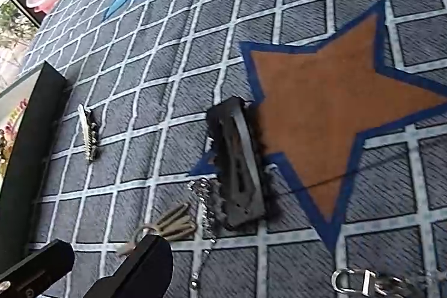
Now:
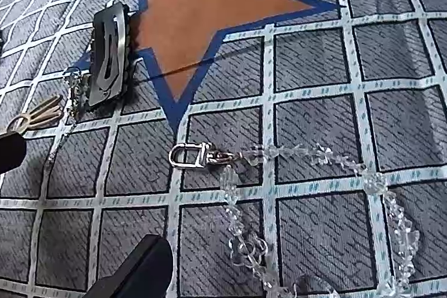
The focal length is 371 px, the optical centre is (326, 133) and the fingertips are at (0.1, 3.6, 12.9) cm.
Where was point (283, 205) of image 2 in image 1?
out of view
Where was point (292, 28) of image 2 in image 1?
[435, 130]
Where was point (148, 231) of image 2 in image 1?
out of view
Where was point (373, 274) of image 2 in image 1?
out of view
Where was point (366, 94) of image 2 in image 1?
out of view
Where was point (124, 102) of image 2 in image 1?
[268, 218]
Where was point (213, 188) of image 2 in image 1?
out of view
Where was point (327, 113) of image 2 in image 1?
out of view
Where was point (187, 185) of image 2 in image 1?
out of view
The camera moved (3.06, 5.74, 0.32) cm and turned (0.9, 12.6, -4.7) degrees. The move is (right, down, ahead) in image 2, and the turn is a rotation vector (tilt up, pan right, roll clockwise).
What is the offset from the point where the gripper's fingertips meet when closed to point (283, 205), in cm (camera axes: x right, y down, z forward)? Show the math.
In image 1: out of view, so can't triangulate
Depth ~ 13.6 cm
Right of the camera = (x - centre x) * depth / focal length = (283 - 326) * 13.6 / 371 = -1.6 cm
Down from the camera = (y - centre y) * depth / focal length = (205 - 133) * 13.6 / 371 = 2.6 cm
Offset = (right, down, depth) - fingertips = (-1.6, 2.6, 13.6) - (0.1, 3.6, 12.9) = (-1.7, -1.0, 0.7) cm
Between the fingers? maybe
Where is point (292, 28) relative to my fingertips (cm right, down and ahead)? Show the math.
In image 1: (435, 130)
Lens distortion: small
Without the rotation = (435, 130) rotated by (-0.9, -12.6, 4.7) degrees = (350, 141)
Parallax in y = 141 - 28 = 113 px
Pixels from centre = 141 - 133 = 8 px
Depth = (focal length * move down - pixels from centre * move ahead) / parallax = (371 * 5.74 - 8 * 0.32) / 113 = (2129.54 - 2.56) / 113 = 2126.98 / 113 = 18.8 cm
Right of the camera ~ -1.8 cm
Down from the camera ~ -5.5 cm
Offset = (right, down, depth) - fingertips = (-1.8, -5.5, 18.8) - (0.1, 3.6, 12.9) = (-1.9, -9.1, 5.9) cm
Between the fingers? no
